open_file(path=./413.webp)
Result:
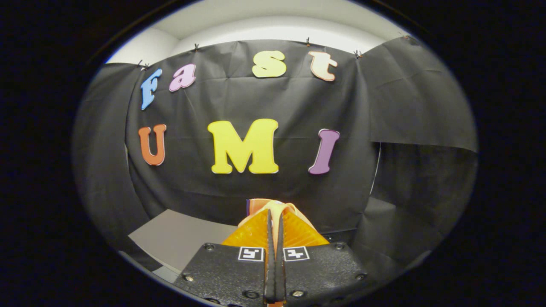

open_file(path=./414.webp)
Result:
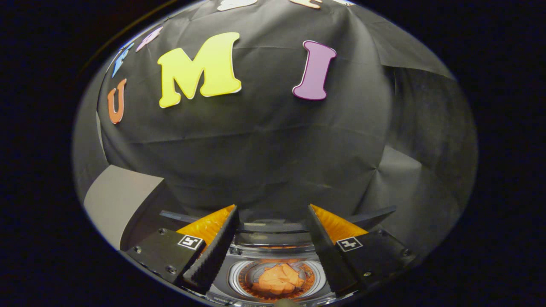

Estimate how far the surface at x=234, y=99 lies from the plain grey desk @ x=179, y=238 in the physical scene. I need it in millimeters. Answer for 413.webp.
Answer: Around 729 millimetres, point to point.
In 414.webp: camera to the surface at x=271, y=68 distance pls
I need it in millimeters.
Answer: Looks like 382 millimetres.
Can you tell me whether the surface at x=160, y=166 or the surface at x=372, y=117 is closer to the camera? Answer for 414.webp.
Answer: The surface at x=372, y=117 is closer.
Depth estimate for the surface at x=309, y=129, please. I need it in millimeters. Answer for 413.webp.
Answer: Its depth is about 680 millimetres.
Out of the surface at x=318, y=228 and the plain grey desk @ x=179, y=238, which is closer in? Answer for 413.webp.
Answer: The plain grey desk @ x=179, y=238, it seems.
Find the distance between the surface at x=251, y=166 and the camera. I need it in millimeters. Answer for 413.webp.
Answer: 688 millimetres.
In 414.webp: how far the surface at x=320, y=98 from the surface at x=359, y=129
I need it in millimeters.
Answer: The distance is about 209 millimetres.
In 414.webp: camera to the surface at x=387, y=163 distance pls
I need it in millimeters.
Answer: That's 430 millimetres.
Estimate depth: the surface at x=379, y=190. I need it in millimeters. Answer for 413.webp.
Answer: Depth: 620 millimetres.
